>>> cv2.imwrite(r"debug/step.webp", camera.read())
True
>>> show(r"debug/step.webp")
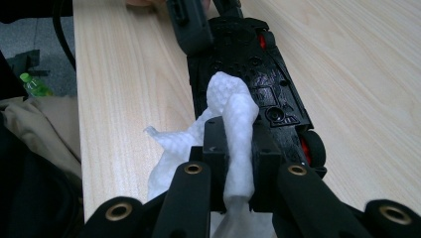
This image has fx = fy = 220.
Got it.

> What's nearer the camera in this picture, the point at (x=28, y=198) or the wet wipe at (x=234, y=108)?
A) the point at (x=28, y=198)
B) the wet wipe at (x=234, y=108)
B
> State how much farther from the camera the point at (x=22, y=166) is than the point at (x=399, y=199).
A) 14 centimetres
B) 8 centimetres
B
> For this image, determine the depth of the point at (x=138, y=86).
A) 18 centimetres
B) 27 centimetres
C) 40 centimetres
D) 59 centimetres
A
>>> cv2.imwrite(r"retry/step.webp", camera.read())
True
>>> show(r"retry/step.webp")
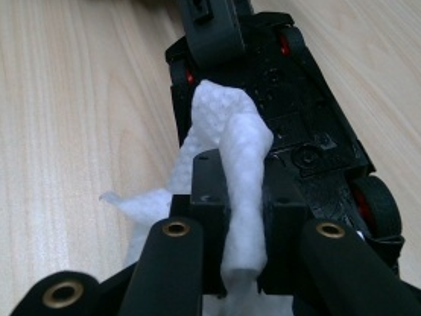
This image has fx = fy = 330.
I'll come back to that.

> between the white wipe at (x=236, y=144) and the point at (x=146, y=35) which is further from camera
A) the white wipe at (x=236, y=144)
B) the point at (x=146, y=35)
B
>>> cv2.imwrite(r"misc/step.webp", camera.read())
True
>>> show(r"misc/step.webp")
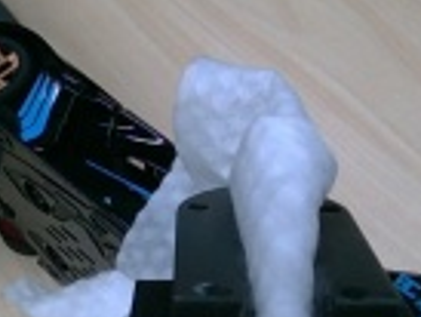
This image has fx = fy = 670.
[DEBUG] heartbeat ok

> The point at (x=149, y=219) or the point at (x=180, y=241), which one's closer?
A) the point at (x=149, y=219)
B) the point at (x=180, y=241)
B
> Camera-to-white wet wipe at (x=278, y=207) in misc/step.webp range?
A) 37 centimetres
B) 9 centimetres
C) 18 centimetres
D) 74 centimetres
B
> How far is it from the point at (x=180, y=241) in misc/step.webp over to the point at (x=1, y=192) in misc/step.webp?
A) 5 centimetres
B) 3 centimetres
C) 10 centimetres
C
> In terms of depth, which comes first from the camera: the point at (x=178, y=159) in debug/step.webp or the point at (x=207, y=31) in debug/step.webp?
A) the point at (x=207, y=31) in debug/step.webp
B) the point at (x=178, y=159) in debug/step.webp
B
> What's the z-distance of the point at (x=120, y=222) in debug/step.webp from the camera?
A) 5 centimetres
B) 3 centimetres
A
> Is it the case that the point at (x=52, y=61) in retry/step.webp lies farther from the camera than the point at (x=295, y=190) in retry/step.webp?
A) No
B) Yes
B
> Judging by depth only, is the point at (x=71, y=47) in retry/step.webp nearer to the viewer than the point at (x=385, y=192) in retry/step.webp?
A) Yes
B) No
B
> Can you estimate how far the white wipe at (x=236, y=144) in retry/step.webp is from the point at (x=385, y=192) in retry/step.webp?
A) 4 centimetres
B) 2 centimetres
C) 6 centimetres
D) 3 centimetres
C
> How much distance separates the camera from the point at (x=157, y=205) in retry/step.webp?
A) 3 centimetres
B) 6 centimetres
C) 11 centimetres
C
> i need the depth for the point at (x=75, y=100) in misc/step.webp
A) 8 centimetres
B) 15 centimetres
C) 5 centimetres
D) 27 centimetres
B
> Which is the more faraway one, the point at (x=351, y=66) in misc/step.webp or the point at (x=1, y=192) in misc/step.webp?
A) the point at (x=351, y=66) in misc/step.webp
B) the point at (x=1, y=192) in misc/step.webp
A
